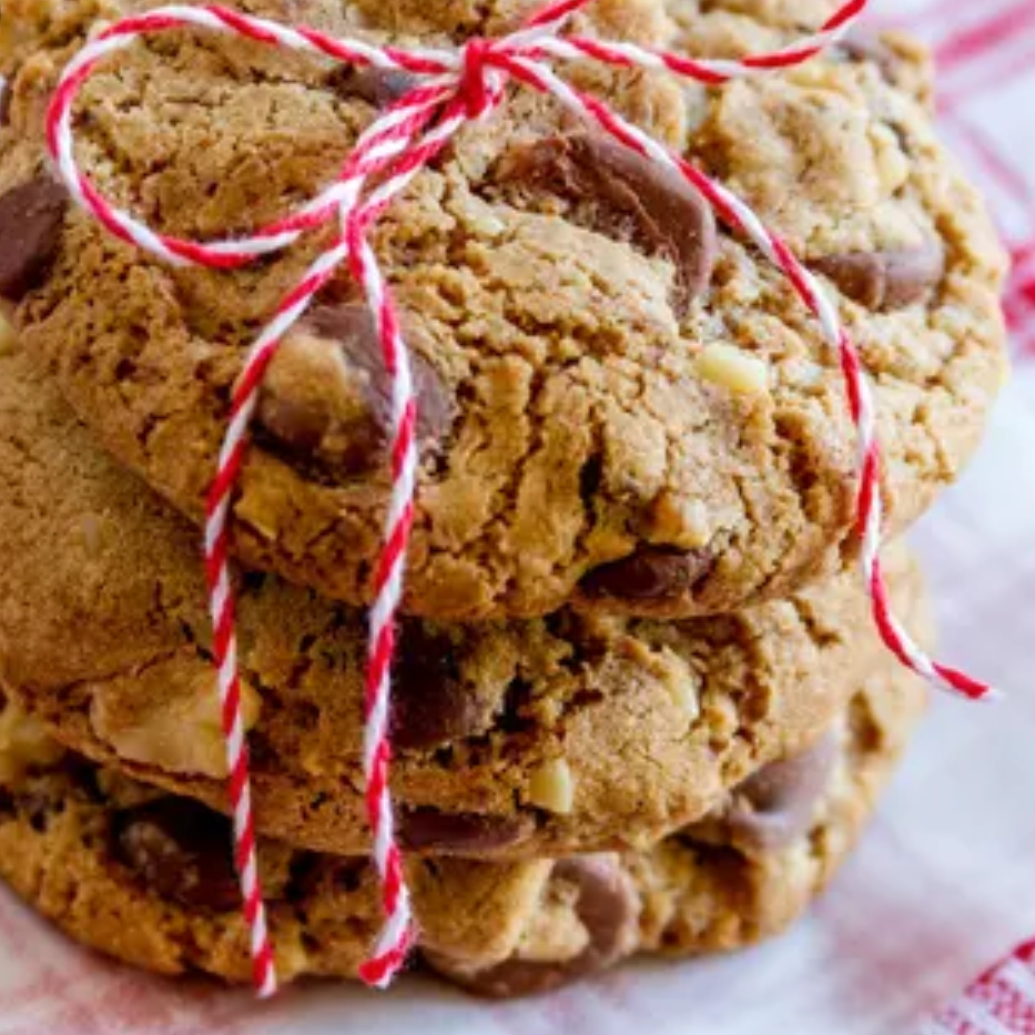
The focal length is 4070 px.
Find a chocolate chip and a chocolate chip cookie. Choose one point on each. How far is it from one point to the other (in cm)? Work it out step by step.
Chocolate chip: pixel (620, 201), depth ~ 33.3 cm
Chocolate chip cookie: pixel (490, 251), depth ~ 32.9 cm
Offset across the image ~ 1.2 cm
Depth offset = 33.3 - 32.9 = 0.4 cm
Straight-line distance = sqrt(offset across the image**2 + depth offset**2) = sqrt(1.2**2 + 0.4**2) = 1.3 cm
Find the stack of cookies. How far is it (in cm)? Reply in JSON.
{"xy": [547, 460], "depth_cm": 32.0}
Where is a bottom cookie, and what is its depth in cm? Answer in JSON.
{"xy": [334, 906], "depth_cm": 35.7}
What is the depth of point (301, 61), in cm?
34.0
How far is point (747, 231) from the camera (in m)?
0.335
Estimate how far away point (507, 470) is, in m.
0.319
